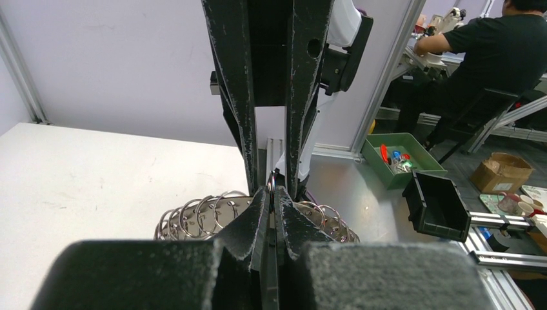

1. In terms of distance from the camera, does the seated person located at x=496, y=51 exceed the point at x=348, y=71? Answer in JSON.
{"value": true}
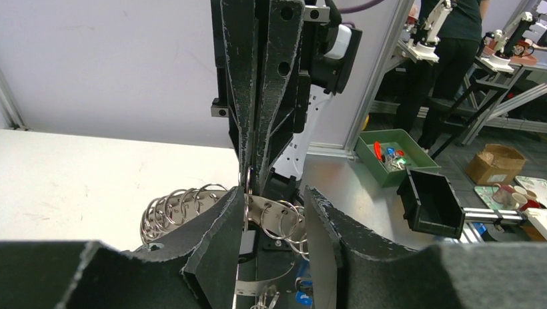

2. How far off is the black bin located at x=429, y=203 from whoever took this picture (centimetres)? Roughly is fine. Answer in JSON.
{"value_cm": 79}
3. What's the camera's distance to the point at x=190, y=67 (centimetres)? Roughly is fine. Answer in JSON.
{"value_cm": 77}
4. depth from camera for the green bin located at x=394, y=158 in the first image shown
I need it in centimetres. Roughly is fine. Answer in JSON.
{"value_cm": 93}
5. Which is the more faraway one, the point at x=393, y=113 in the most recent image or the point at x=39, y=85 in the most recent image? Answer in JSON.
{"value": "point at x=393, y=113 in the most recent image"}
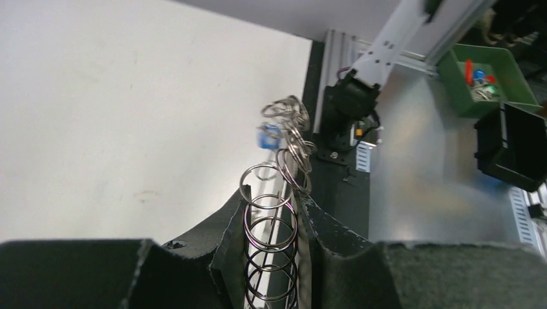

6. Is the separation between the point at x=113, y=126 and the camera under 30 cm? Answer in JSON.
{"value": false}
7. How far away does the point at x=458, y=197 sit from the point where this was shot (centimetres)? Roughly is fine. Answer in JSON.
{"value_cm": 59}
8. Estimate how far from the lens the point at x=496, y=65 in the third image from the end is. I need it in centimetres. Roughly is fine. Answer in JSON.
{"value_cm": 139}
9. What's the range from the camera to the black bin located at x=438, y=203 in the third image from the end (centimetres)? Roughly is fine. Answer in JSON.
{"value_cm": 79}
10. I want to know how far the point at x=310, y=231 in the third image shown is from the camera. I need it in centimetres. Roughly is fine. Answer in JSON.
{"value_cm": 9}
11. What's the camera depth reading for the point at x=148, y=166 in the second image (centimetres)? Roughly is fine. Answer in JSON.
{"value_cm": 76}
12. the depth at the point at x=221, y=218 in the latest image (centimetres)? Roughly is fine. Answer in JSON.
{"value_cm": 10}
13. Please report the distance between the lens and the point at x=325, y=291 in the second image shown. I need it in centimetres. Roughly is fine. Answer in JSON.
{"value_cm": 8}
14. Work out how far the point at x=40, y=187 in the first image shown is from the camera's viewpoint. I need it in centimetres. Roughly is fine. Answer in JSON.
{"value_cm": 65}
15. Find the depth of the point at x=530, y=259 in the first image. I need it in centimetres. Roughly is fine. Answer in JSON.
{"value_cm": 68}
